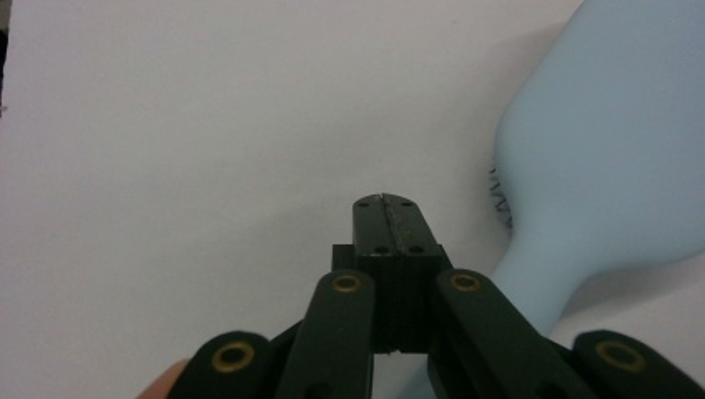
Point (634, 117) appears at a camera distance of 4.6in.
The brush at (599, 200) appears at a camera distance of 4.4in.
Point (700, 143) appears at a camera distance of 4.4in.
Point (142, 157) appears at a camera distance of 6.7in.
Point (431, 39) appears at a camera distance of 7.5in.
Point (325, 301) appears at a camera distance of 2.5in.
